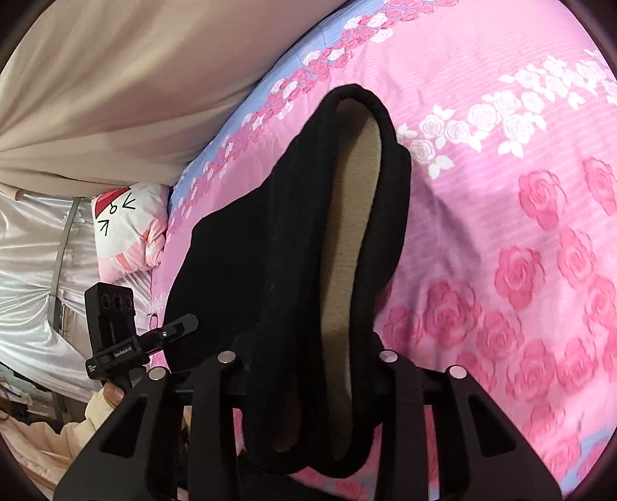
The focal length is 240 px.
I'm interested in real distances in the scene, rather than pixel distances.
Query: Calculate the distance from the spot at pixel [506, 258] to the spot at pixel [207, 422]. A rough figure will do. Reply in plain English.
Result: 17 centimetres or so.
Query: closer one? the spot at pixel [407, 270] / the spot at pixel [254, 74]
Reply in plain English.
Result: The spot at pixel [407, 270] is closest.
Query: Which is the more distant of the spot at pixel [233, 378] and the spot at pixel [484, 380]? Reply in plain English.
Result: The spot at pixel [484, 380] is the farther one.
Query: Find which of the spot at pixel [112, 203] and the spot at pixel [207, 422] lies farther from the camera. Reply in plain English.
Result: the spot at pixel [112, 203]
Query: How far is the spot at pixel [112, 203] to the spot at pixel [254, 74]? A rough figure will do. Reply in plain English.
Result: Straight line: 63 centimetres.
Query: Can you tell how far the spot at pixel [506, 258] is from the camera? A rough figure will do. Reply in plain English.
Result: The spot at pixel [506, 258] sits about 10 centimetres away.
Query: The spot at pixel [233, 378] to the spot at pixel [407, 270], how far? A rough figure will do. Reply in plain English.
Result: It's about 13 centimetres.
